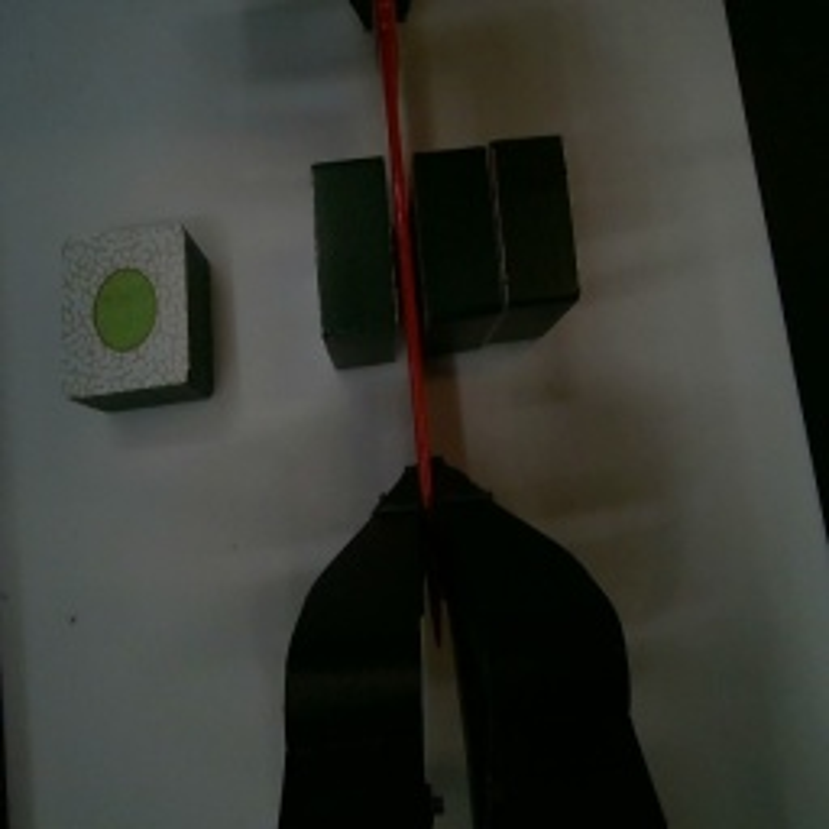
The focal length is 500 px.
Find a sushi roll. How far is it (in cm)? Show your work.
Pixel: (448, 247)
Opposite edges: (420, 253), (498, 247)
Span in pixels = sqrt((498 - 420)**2 + (253 - 247)**2) = 78 px
Real span ~ 1.9 cm
Distance = focal length * real span / span in pixels = 500 * 1.9 / 78 = 12.2 cm
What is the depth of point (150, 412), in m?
0.15
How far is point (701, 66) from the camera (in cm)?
16.1
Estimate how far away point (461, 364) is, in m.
0.16
